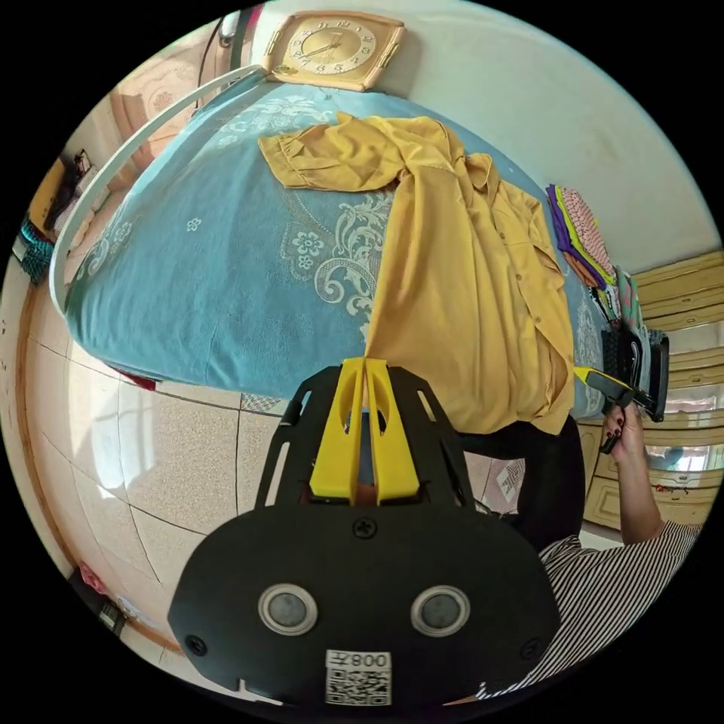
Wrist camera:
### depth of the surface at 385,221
273mm

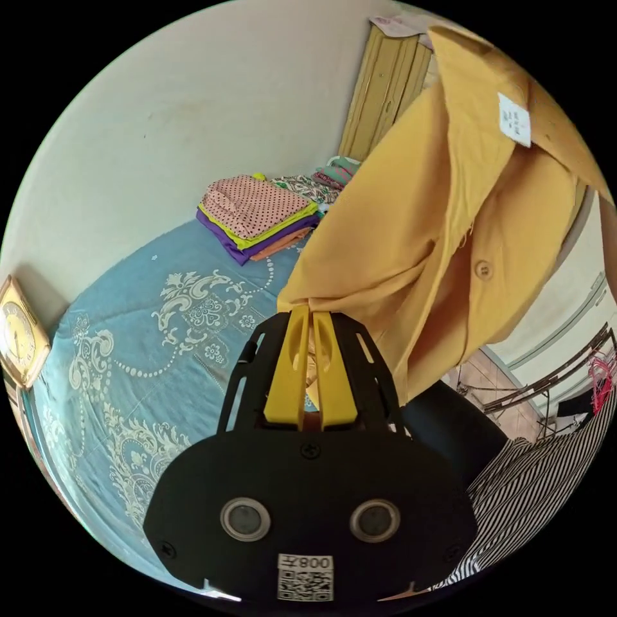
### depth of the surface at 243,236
427mm

